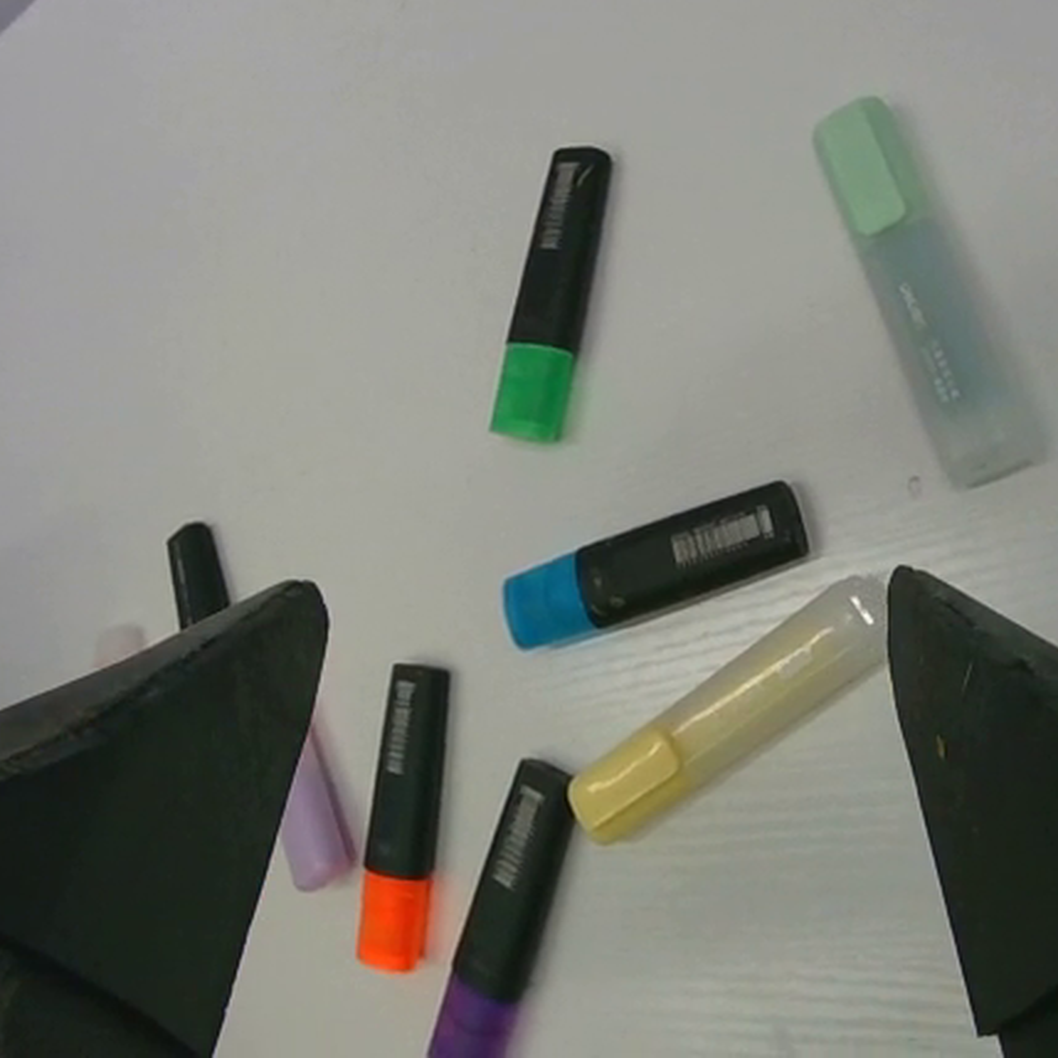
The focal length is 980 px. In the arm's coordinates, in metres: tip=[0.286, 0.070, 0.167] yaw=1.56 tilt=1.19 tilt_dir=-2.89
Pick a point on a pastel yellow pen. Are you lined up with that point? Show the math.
Pastel yellow pen: pixel (824, 649)
Going straight down, the gripper lands at: (912, 642)
Error right in the image ≈ -0.021 m
Error up in the image ≈ -0.001 m
Image right, in the arm's axes = (cos(yaw), sin(yaw)) = (cos(1.56), sin(1.56)) = (0.011, 1.000)
Image up, in the arm's axes = (-sin(yaw), cos(yaw)) = (-1.000, 0.011)
Move = error right * image right + error up * image up = -0.021 * (0.011, 1.000) + (-0.001) * (-1.000, 0.011) = (0.001, -0.021) m
Goal = tip + move = (0.286, 0.070) + (0.001, -0.021) = (0.287, 0.049) m
Distance to move = sqrt(0.001^2 + (-0.021)^2) = 0.021 m
Lined up (within 0.02 m)? 0.021 >= 0.02, so no
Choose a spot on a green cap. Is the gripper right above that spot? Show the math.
Green cap: pixel (536, 373)
Going straight down, the gripper lands at: (912, 642)
Error right in the image ≈ -0.117 m
Error up in the image ≈ 0.096 m
Image right, in the arm's axes = (cos(yaw), sin(yaw)) = (cos(1.56), sin(1.56)) = (0.011, 1.000)
Image up, in the arm's axes = (-sin(yaw), cos(yaw)) = (-1.000, 0.011)
Move = error right * image right + error up * image up = -0.117 * (0.011, 1.000) + 0.096 * (-1.000, 0.011) = (-0.097, -0.116) m
Goal = tip + move = (0.286, 0.070) + (-0.097, -0.116) = (0.189, -0.046) m
Distance to move = sqrt((-0.097)^2 + (-0.116)^2) = 0.151 m
Lined up (within 0.02 m)? 0.151 >= 0.02, so no
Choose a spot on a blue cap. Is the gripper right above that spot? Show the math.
Blue cap: pixel (546, 612)
Going straight down, the gripper lands at: (912, 642)
Error right in the image ≈ -0.114 m
Error up in the image ≈ 0.014 m
Image right, in the arm's axes = (cos(yaw), sin(yaw)) = (cos(1.56), sin(1.56)) = (0.011, 1.000)
Image up, in the arm's axes = (-sin(yaw), cos(yaw)) = (-1.000, 0.011)
Move = error right * image right + error up * image up = -0.114 * (0.011, 1.000) + 0.014 * (-1.000, 0.011) = (-0.015, -0.114) m
Goal = tip + move = (0.286, 0.070) + (-0.015, -0.114) = (0.271, -0.044) m
Distance to move = sqrt((-0.015)^2 + (-0.114)^2) = 0.115 m
Lined up (within 0.02 m)? 0.115 >= 0.02, so no
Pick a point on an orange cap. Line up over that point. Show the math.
Orange cap: pixel (393, 928)
Going straight down, the gripper lands at: (912, 642)
Error right in the image ≈ -0.187 m
Error up in the image ≈ -0.091 m
Image right, in the arm's axes = (cos(yaw), sin(yaw)) = (cos(1.56), sin(1.56)) = (0.011, 1.000)
Image up, in the arm's axes = (-sin(yaw), cos(yaw)) = (-1.000, 0.011)
Move = error right * image right + error up * image up = -0.187 * (0.011, 1.000) + (-0.091) * (-1.000, 0.011) = (0.089, -0.188) m
Goal = tip + move = (0.286, 0.070) + (0.089, -0.188) = (0.375, -0.118) m
Distance to move = sqrt(0.089^2 + (-0.188)^2) = 0.208 m
Already lined up (within 0.02 m)? 0.208 >= 0.02, so no
